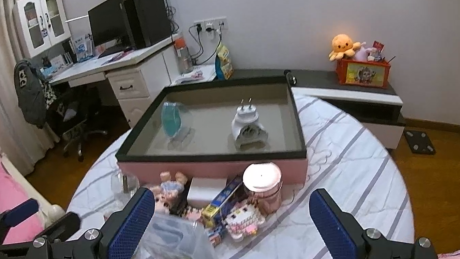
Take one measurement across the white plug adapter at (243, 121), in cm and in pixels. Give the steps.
Real span ≈ 6.3 cm
Edge pixels: (237, 108), (253, 143)
Apparent span = √((253 - 237)² + (143 - 108)²) = 38 px
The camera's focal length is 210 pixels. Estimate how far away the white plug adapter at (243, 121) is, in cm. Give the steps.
Depth = focal length · real span / apparent span = 210 · 6.3 / 38 = 34.8 cm
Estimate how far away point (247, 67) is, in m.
1.454
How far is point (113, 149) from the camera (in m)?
0.397
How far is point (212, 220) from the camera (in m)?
0.211
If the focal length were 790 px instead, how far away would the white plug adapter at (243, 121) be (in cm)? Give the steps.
Depth = focal length · real span / apparent span = 790 · 6.3 / 38 = 131.0 cm
